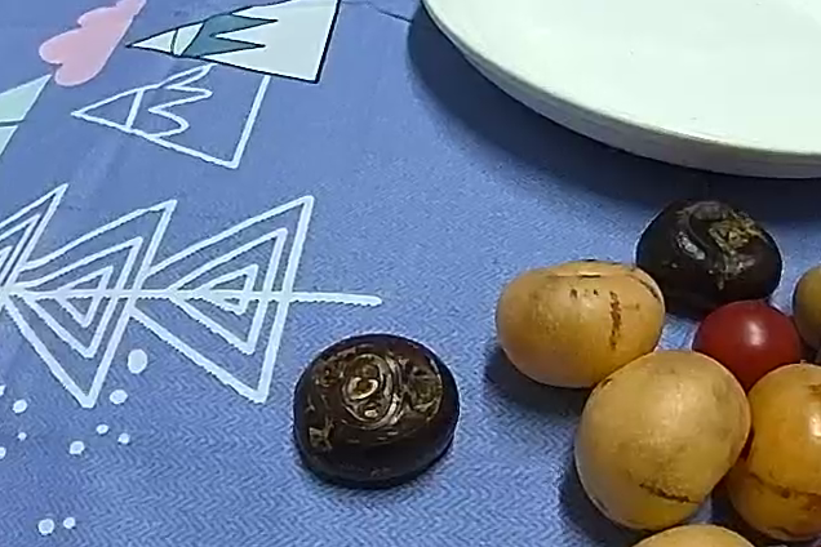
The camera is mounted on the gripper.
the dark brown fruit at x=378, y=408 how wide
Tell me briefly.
To grasp the dark brown fruit at x=378, y=408, the gripper must open about 4.3cm.
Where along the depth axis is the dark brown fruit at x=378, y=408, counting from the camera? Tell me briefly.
The camera sees the dark brown fruit at x=378, y=408 at a depth of 20.2cm.
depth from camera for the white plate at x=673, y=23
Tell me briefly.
The z-distance from the camera to the white plate at x=673, y=23 is 34.4cm.
